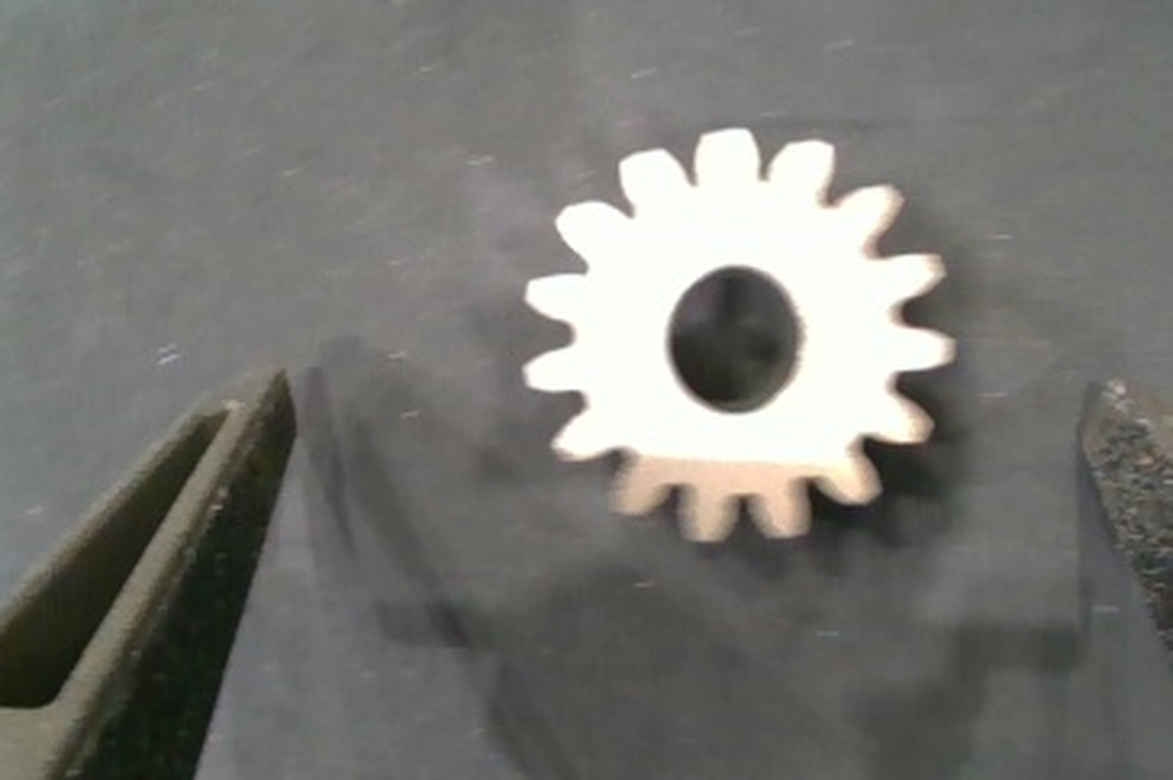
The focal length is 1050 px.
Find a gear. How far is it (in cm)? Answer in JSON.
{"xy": [752, 224], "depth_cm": 10.8}
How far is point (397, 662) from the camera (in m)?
0.14
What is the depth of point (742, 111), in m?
0.13
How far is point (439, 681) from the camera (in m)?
0.14
